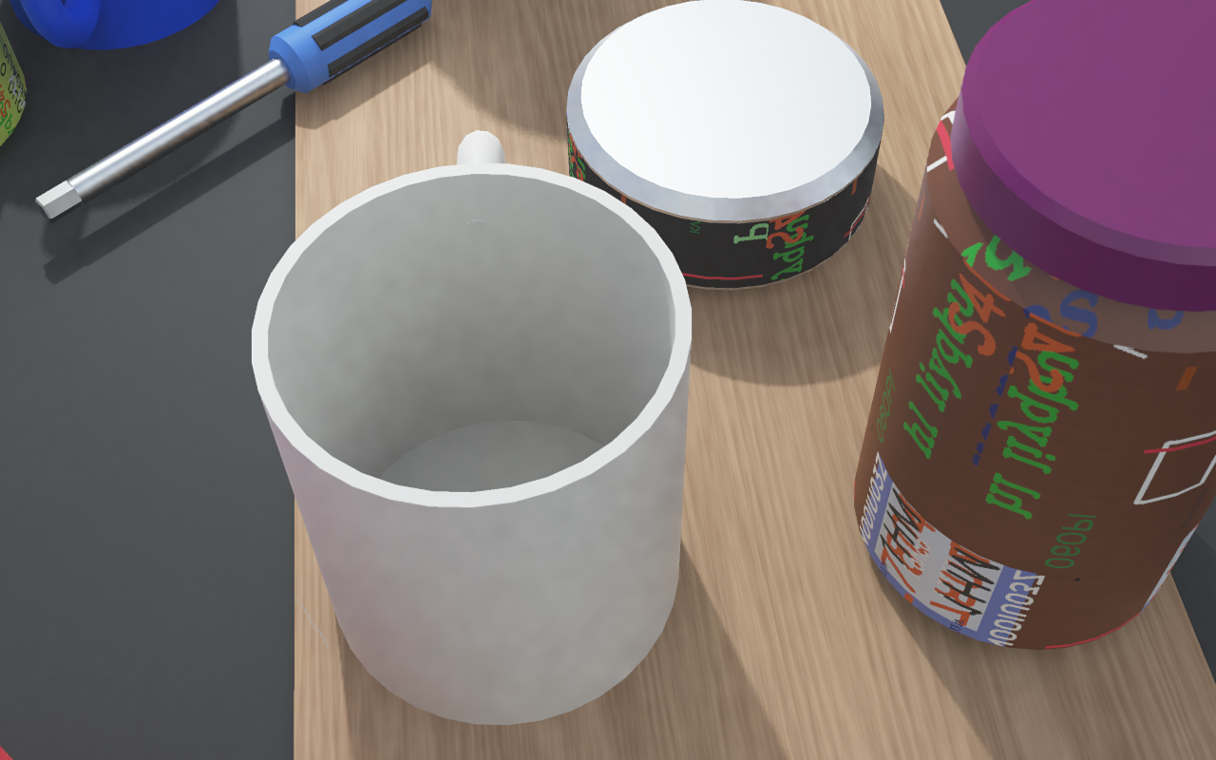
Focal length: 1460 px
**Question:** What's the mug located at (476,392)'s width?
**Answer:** 79 mm

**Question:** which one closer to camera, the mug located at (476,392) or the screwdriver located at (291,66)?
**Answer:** the mug

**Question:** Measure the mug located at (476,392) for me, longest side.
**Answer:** 120 mm

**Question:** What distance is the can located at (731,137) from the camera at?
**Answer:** 380 mm

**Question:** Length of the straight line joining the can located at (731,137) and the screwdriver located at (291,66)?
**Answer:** 137 mm

